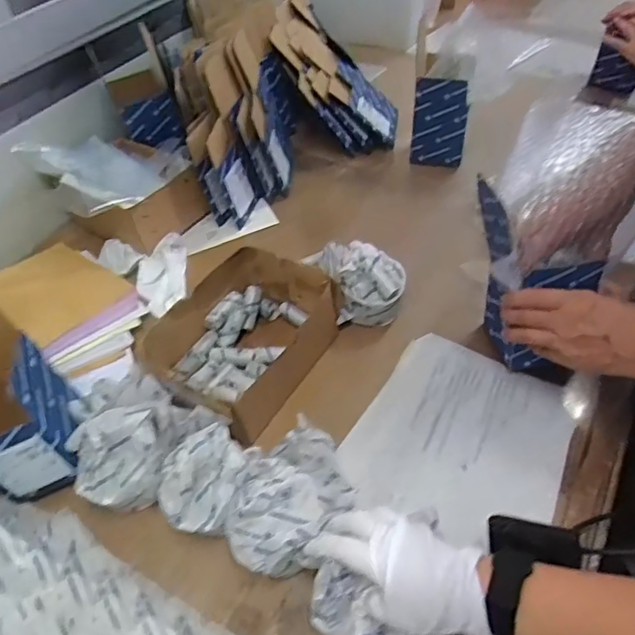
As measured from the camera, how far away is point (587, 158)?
0.564m

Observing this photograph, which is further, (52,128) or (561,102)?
(52,128)

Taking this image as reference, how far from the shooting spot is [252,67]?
911mm

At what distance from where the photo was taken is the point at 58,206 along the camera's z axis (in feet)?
3.005

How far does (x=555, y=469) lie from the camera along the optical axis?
58.8 cm

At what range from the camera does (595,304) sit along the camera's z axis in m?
0.536

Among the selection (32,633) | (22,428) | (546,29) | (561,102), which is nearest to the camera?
(32,633)

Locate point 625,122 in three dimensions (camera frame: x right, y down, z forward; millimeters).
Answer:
(323, -204, 573)

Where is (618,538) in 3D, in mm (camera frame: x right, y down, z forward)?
(445, 326, 809)

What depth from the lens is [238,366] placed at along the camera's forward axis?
690 millimetres

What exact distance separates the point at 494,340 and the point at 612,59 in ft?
2.632

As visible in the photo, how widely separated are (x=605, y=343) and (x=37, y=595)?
0.590 meters

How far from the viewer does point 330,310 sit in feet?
2.278

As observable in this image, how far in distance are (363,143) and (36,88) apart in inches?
21.30

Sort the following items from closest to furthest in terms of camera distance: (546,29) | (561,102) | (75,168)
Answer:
(561,102) < (75,168) < (546,29)

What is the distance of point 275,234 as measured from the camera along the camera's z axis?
3.039 ft

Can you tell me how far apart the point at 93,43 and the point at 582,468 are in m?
0.921

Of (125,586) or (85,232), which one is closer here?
(125,586)

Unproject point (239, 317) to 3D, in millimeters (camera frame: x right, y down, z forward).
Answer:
(-102, -1, 722)

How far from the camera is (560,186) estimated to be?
563 mm

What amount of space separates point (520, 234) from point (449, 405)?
8.64 inches

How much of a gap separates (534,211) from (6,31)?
0.746 meters

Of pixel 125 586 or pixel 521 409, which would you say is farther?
pixel 521 409
